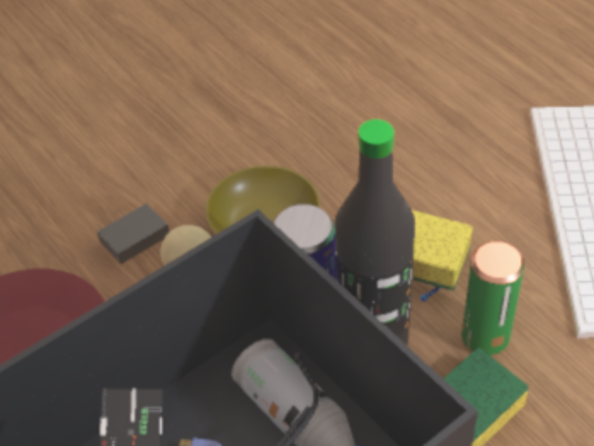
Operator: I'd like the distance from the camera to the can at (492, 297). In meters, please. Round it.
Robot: 0.96 metres
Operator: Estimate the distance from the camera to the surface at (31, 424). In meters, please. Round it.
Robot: 0.93 metres
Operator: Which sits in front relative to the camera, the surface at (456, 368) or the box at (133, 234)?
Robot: The surface at (456, 368)
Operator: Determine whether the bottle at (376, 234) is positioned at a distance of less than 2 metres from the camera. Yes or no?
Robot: Yes
